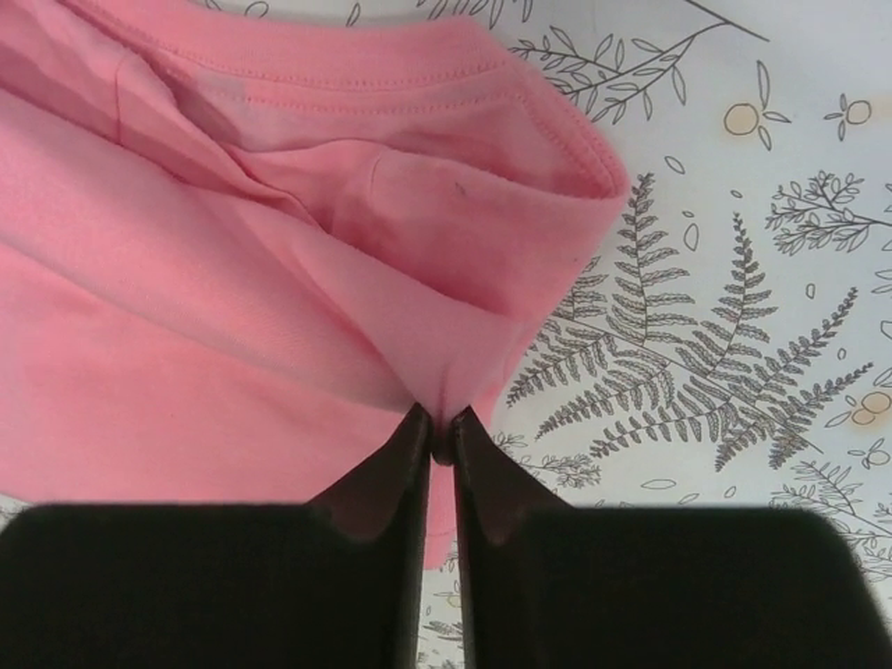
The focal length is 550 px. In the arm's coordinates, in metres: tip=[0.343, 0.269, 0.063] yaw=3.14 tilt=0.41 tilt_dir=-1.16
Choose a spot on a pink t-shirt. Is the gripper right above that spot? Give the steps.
Pink t-shirt: pixel (252, 279)
Where the gripper would land: (441, 411)
Offset right in the image: about -0.055 m
Offset up in the image: about 0.030 m
Image right, in the arm's axes = (cos(yaw), sin(yaw)) = (cos(3.14), sin(3.14)) = (-1.000, 0.002)
Image up, in the arm's axes = (-sin(yaw), cos(yaw)) = (-0.002, -1.000)
Move = offset right * image right + offset up * image up = -0.055 * (-1.000, 0.002) + 0.030 * (-0.002, -1.000) = (0.055, -0.030) m
Target = tip + move = (0.343, 0.269) + (0.055, -0.030) = (0.398, 0.239) m
Distance to move = sqrt(0.055^2 + (-0.030)^2) = 0.063 m
Lined up (within 0.02 m)? 0.063 >= 0.02, so no
